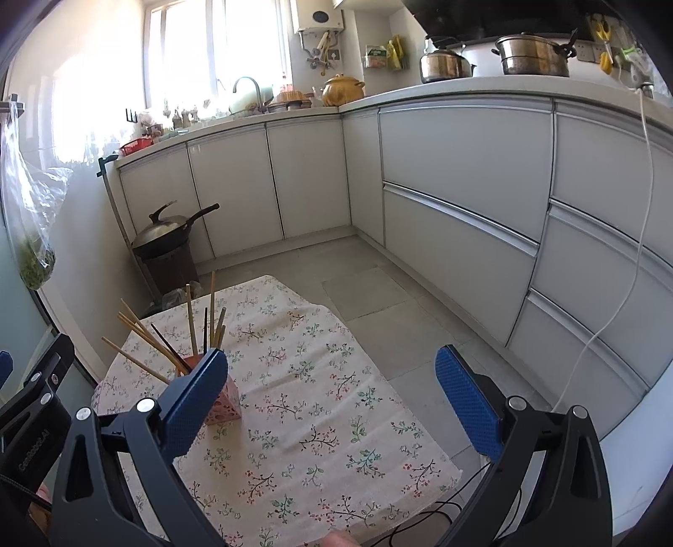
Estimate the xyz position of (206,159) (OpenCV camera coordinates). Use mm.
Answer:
(-608, -575, 1058)

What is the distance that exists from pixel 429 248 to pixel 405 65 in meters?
1.297

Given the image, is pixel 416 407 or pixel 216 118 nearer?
pixel 416 407

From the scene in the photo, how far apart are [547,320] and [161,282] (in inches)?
55.37

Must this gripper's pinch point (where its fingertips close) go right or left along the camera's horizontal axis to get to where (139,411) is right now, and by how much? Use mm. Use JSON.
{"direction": "left", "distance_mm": 62}

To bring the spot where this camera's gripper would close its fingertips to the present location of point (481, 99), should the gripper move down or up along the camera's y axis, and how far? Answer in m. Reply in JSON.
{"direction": "up", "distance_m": 0.465}

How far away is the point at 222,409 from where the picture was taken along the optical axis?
13.28 inches

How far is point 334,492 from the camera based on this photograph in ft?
0.810

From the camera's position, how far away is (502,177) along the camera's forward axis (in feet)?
1.579

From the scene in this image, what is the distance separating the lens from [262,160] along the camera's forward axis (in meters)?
1.161

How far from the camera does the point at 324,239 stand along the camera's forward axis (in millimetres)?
1506

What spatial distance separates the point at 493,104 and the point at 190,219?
1.092m

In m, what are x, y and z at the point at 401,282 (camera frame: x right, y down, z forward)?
(0.304, 0.018, 1.102)

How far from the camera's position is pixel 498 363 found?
0.656 meters

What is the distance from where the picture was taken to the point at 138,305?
3.141ft

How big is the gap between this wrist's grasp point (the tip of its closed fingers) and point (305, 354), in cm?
35.7

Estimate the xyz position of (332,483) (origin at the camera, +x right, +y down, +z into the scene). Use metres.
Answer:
(0.000, 0.267, 0.260)

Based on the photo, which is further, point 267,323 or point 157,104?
point 157,104

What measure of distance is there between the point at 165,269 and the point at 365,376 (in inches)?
38.98

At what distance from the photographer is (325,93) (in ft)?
3.608

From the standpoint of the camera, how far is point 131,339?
523 millimetres

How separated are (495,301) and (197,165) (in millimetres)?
1338

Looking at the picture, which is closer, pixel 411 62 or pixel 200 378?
pixel 200 378

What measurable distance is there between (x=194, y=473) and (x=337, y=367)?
1.010 ft

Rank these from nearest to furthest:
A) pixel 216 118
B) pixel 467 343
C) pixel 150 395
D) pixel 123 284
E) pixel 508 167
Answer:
pixel 150 395 < pixel 508 167 < pixel 467 343 < pixel 123 284 < pixel 216 118

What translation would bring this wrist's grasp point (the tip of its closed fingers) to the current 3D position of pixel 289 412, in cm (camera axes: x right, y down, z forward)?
(-6.8, 17.4, 23.5)

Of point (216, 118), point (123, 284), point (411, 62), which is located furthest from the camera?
point (216, 118)
